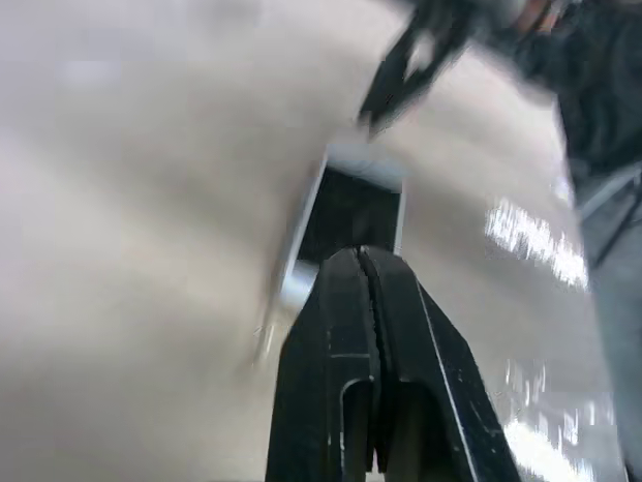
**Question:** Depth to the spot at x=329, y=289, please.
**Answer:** 0.073 m

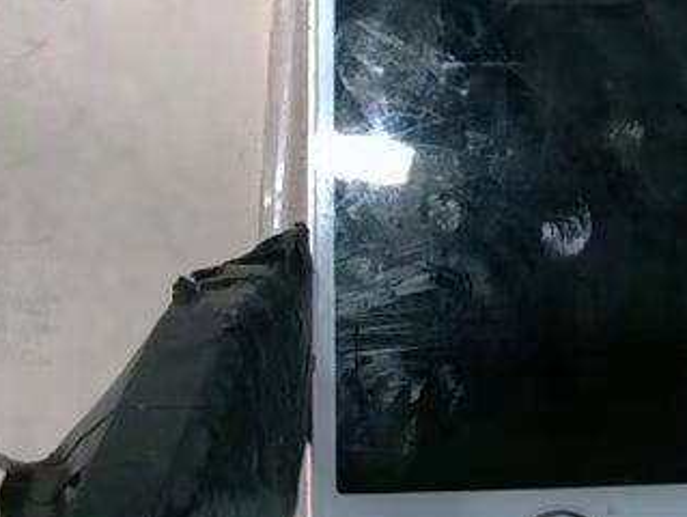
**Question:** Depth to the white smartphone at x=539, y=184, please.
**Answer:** 0.090 m

